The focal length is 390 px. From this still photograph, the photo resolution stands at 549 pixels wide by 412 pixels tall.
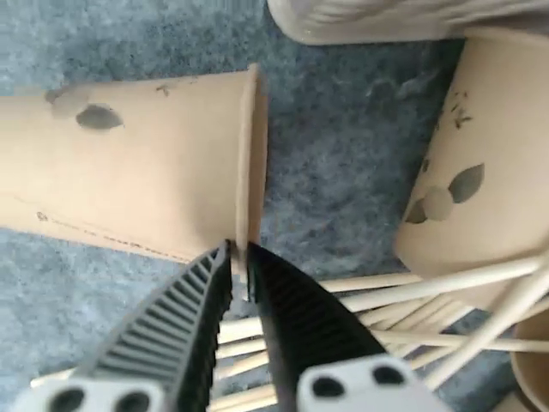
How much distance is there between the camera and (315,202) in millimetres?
161

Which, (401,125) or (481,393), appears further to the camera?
(481,393)

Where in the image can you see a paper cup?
(121, 164)

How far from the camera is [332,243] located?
16.9 cm

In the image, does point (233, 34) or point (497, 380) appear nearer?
point (233, 34)

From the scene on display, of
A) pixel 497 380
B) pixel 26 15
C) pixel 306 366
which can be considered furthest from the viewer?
pixel 497 380

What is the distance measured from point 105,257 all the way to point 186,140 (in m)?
0.073

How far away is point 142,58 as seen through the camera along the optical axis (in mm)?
137

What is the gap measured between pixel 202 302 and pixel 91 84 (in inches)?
3.67

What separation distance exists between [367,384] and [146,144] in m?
0.103

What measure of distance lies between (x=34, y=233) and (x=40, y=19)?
8.3cm

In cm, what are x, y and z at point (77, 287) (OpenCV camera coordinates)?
(-8.6, 3.8, 17.8)

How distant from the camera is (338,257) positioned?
172mm

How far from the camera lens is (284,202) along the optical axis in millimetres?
161

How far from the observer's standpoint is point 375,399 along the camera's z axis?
0.068 meters

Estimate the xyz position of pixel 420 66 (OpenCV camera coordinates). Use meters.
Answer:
(0.055, -0.049, 0.141)

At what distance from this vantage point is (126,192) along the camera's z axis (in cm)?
14.2

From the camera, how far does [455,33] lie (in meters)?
0.134
